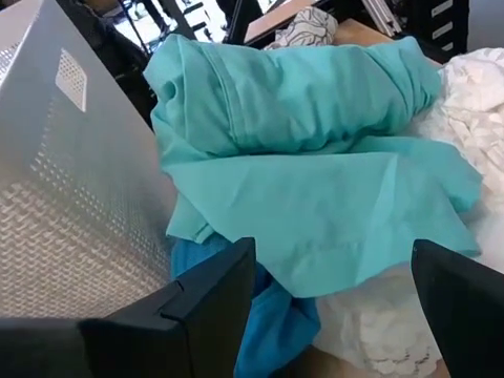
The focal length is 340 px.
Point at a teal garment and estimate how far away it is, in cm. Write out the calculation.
Location: (311, 158)
Opposite edges: (161, 166), (474, 169)
Span in the image = √((474 − 161)² + (169 − 166)²) = 313 px
True span ≈ 20.6 cm
Distance = focal length × true span / span in the image = 340 × 20.6 / 313 = 22.4 cm
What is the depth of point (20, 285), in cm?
17.9
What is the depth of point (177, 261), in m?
0.198
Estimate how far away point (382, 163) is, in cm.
20.4
